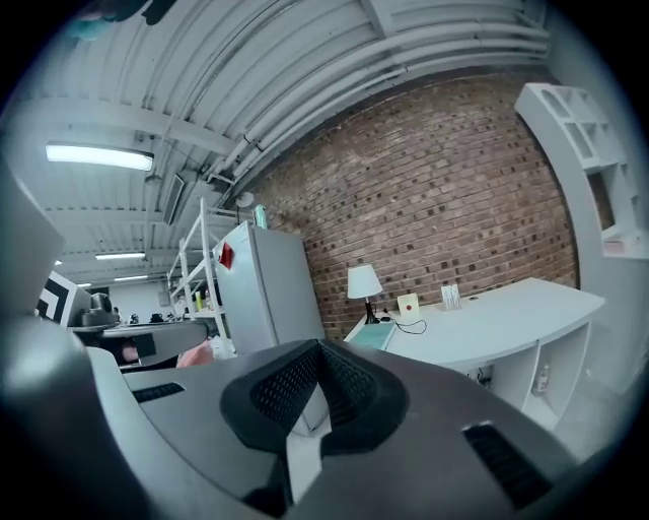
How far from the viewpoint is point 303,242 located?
4.315 ft

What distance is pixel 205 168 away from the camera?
4.849 ft

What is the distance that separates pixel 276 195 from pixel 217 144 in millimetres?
838

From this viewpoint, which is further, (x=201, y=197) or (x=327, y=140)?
(x=201, y=197)

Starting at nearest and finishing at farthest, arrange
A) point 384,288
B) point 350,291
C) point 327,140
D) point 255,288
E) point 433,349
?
point 433,349
point 255,288
point 350,291
point 384,288
point 327,140

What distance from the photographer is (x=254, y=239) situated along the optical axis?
2.678 ft

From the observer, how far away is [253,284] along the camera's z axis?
0.776m

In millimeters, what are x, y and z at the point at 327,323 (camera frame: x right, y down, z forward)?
(27, 515, 1243)

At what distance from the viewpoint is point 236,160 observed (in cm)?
139.5

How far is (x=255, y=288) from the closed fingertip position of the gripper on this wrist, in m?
0.758

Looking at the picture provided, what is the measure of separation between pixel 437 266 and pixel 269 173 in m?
1.793

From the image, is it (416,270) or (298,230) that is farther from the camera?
(298,230)

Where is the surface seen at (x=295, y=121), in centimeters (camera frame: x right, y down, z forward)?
(-24.6, -123.0, 104.6)

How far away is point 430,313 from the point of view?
0.733 meters

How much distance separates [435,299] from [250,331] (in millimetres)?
1166

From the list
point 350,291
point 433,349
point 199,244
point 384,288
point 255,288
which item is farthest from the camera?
point 199,244

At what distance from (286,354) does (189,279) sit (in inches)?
75.71

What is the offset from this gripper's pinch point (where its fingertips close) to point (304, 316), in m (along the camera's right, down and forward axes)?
(-0.126, 0.322, 0.922)

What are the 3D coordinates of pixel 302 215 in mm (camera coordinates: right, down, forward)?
(-186, -410, 1306)

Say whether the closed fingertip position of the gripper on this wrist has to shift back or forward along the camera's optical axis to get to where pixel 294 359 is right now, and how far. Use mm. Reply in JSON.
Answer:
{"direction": "back", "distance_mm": 25}

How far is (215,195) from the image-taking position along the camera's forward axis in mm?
1667

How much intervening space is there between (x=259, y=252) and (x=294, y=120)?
119.4 centimetres

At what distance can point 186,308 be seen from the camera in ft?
5.512

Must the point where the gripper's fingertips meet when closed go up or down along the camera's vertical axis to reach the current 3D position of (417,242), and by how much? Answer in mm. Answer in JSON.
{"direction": "up", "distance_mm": 183}

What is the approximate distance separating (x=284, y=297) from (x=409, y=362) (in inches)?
35.57

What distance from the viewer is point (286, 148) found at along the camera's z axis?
4.513 feet

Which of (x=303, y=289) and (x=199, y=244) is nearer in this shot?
(x=303, y=289)
